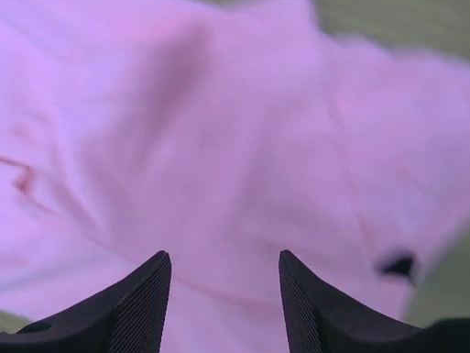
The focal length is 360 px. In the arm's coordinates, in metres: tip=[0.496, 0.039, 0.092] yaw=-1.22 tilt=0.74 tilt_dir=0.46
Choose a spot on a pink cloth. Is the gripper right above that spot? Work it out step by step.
Pink cloth: pixel (121, 125)
Where the gripper would land: (239, 228)
Gap right in the picture: about -0.070 m
Gap up in the picture: about 0.062 m
Picture right, in the arm's axes = (cos(yaw), sin(yaw)) = (cos(-1.22), sin(-1.22)) = (0.344, -0.939)
Picture up, in the arm's axes = (-sin(yaw), cos(yaw)) = (0.939, 0.344)
Move = gap right * picture right + gap up * picture up = -0.070 * (0.344, -0.939) + 0.062 * (0.939, 0.344) = (0.034, 0.087) m
New position = tip + move = (0.496, 0.039) + (0.034, 0.087) = (0.530, 0.126) m
Length of the move = sqrt(0.034^2 + 0.087^2) = 0.093 m
Lined up (within 0.02 m)? 0.093 >= 0.02, so no
